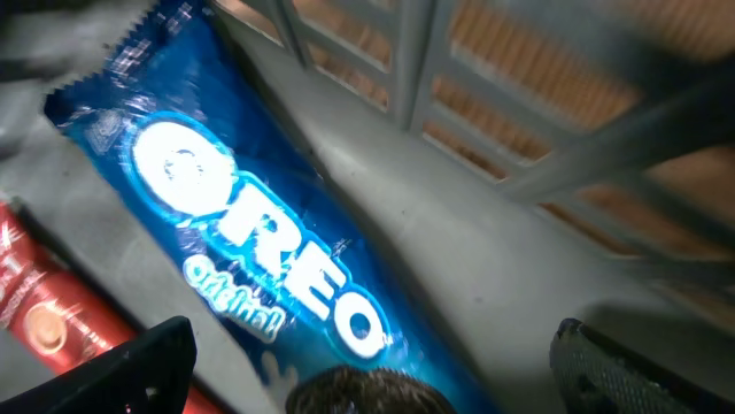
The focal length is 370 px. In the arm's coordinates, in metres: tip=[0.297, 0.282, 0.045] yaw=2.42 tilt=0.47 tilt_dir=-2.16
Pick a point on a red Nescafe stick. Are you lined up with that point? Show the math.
Red Nescafe stick: pixel (67, 327)
Where the gripper would land: (368, 333)
Error right in the image ≈ -0.102 m
Error up in the image ≈ -0.007 m
Image right, in the arm's axes = (cos(yaw), sin(yaw)) = (cos(2.42), sin(2.42)) = (-0.751, 0.661)
Image up, in the arm's axes = (-sin(yaw), cos(yaw)) = (-0.661, -0.751)
Move = error right × image right + error up × image up = -0.102 × (-0.751, 0.661) + (-0.007) × (-0.661, -0.751) = (0.081, -0.062) m
Goal = tip + move = (0.297, 0.282) + (0.081, -0.062) = (0.378, 0.220) m
Length of the move = √(0.081² + (-0.062)²) = 0.102 m
Lined up (within 0.02 m)? 0.102 ≥ 0.02, so no
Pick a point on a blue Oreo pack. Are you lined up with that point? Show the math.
Blue Oreo pack: pixel (172, 127)
Where the gripper would land: (368, 333)
Error right in the image ≈ -0.054 m
Error up in the image ≈ 0.055 m
Image right, in the arm's axes = (cos(yaw), sin(yaw)) = (cos(2.42), sin(2.42)) = (-0.751, 0.661)
Image up, in the arm's axes = (-sin(yaw), cos(yaw)) = (-0.661, -0.751)
Move = error right × image right + error up × image up = -0.054 × (-0.751, 0.661) + 0.055 × (-0.661, -0.751) = (0.004, -0.077) m
Goal = tip + move = (0.297, 0.282) + (0.004, -0.077) = (0.301, 0.205) m
Length of the move = √(0.004² + (-0.077)²) = 0.077 m
Lined up (within 0.02 m)? 0.077 ≥ 0.02, so no
